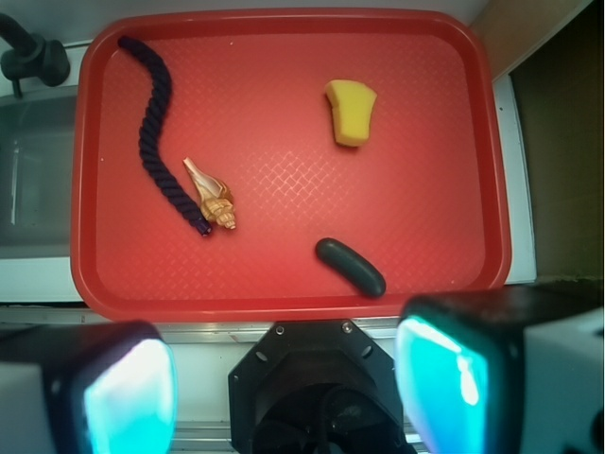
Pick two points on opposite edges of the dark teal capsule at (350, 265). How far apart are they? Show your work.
True size ≈ 7.2 cm
Edge pixels: (319, 241), (384, 292)
Size in pixels = √((384 - 319)² + (292 - 241)²) = 83 px
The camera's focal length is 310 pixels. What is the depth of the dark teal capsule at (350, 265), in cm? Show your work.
Depth = focal length × true size / size in pixels = 310 × 7.2 / 83 = 26.9 cm
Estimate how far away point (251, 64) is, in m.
0.302
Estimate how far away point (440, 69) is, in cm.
30.7
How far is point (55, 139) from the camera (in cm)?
30.5
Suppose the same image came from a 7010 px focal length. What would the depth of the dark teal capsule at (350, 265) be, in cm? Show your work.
Depth = focal length × true size / size in pixels = 7010 × 7.2 / 83 = 608.1 cm
